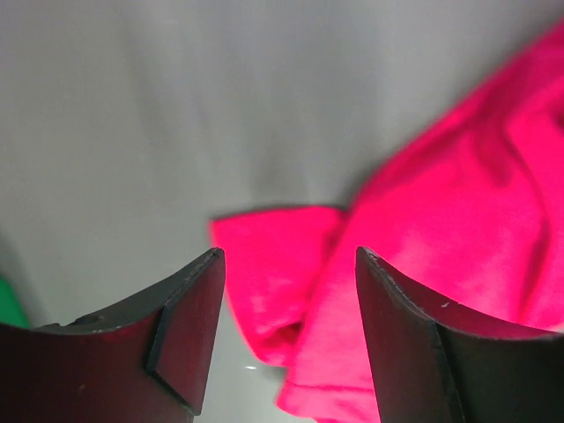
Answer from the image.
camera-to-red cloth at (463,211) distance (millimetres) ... 160
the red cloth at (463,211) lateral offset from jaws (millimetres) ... 81 to the right
